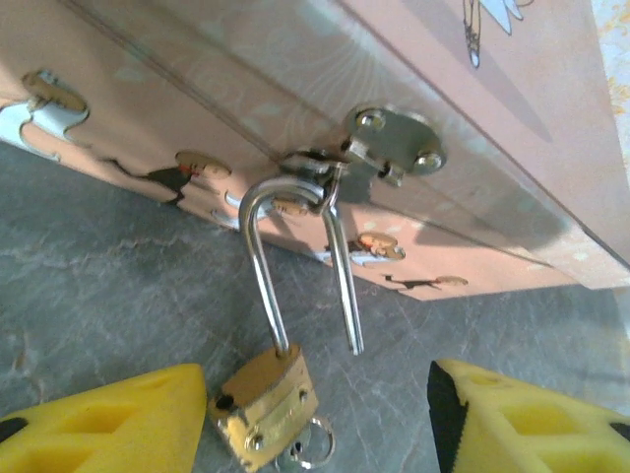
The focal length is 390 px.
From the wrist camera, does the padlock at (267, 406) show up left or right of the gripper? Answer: That's left.
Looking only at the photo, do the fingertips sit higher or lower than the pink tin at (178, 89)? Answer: In the photo, the fingertips appear lower than the pink tin at (178, 89).
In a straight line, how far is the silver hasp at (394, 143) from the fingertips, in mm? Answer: 58 mm away.
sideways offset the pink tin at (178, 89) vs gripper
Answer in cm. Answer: 2.4 cm to the left or so.
